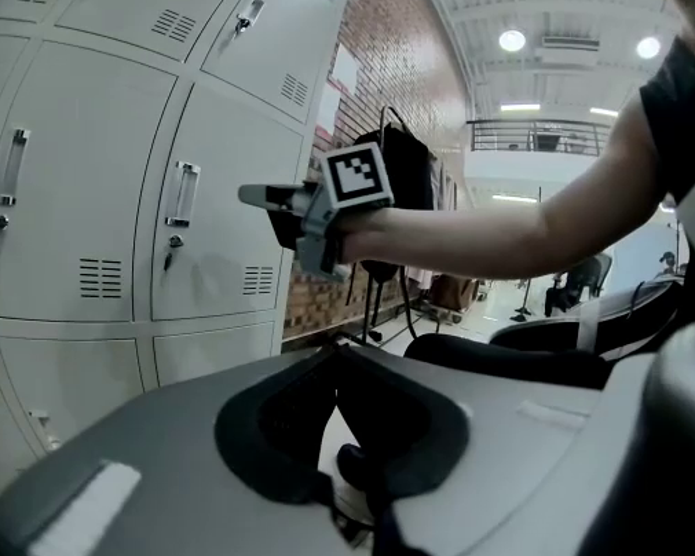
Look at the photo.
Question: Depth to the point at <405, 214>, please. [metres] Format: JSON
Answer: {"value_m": 0.210}

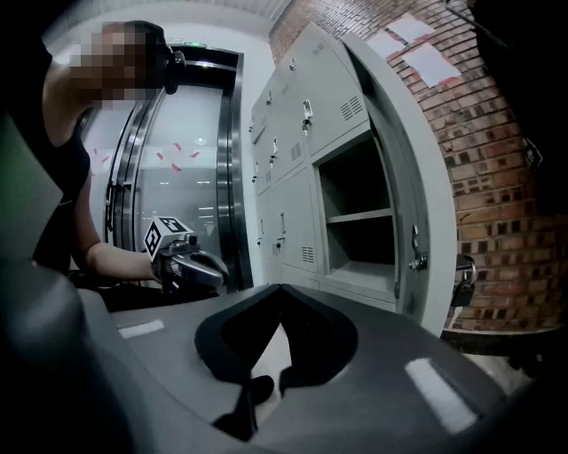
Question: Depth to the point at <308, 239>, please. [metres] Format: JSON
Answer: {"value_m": 0.544}

